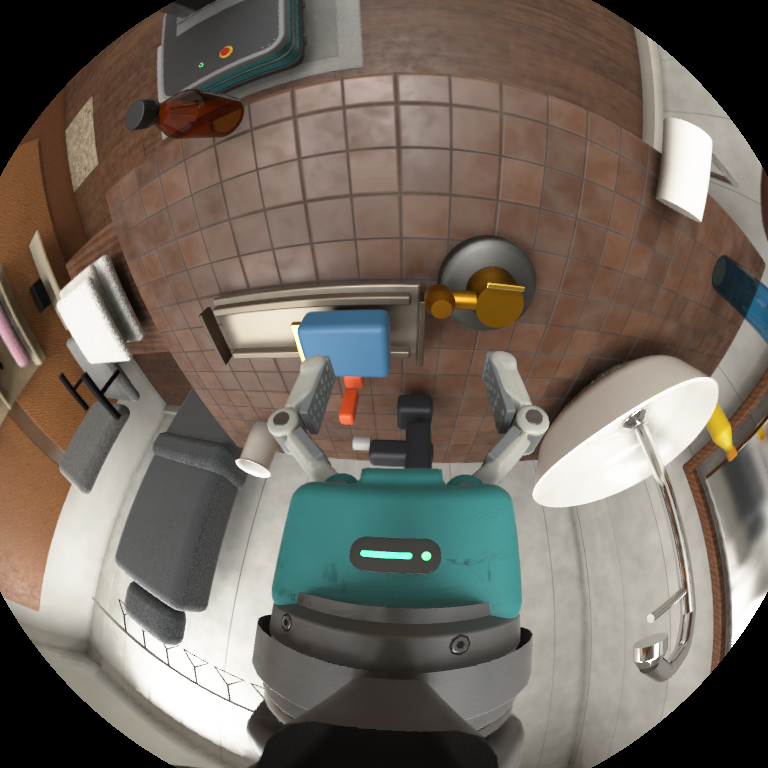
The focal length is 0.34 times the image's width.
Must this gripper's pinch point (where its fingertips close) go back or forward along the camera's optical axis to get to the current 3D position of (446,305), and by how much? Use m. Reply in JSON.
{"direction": "forward", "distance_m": 0.111}

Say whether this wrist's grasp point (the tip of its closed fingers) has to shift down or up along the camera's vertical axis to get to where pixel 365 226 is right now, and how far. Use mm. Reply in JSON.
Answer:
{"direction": "up", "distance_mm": 157}

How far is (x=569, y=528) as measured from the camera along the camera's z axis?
117.8cm

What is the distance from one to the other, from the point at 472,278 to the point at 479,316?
42mm

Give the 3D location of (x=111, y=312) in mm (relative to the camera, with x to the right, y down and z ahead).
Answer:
(-707, -185, 400)

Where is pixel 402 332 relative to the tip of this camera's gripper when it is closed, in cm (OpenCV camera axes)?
(1.2, -5.5, 20.2)

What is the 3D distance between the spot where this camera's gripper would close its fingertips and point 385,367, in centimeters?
16.1

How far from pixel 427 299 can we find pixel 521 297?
0.096 meters

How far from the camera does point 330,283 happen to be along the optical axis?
0.968 feet

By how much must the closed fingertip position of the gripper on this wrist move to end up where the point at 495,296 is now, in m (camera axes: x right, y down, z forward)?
(0.098, -0.076, 0.112)

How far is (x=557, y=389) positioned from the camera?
38.8cm

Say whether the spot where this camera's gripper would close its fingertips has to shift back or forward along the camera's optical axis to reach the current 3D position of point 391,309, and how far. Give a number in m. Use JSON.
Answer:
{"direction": "forward", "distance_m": 0.180}

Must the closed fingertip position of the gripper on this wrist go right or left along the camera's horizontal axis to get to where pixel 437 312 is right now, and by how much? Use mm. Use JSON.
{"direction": "right", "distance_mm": 39}

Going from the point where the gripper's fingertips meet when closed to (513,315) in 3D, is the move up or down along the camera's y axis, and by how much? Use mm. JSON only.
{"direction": "up", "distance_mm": 62}

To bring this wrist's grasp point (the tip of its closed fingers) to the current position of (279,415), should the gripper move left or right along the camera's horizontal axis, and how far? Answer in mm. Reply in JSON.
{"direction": "left", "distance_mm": 50}

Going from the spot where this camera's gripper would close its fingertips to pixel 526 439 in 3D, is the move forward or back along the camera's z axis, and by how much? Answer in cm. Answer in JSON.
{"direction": "back", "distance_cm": 4.1}

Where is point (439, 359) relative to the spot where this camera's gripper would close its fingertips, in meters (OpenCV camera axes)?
(0.068, -0.026, 0.248)

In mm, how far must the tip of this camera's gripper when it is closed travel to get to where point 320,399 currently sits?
42

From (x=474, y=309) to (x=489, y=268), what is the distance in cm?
4.9

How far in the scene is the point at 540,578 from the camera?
1.006m
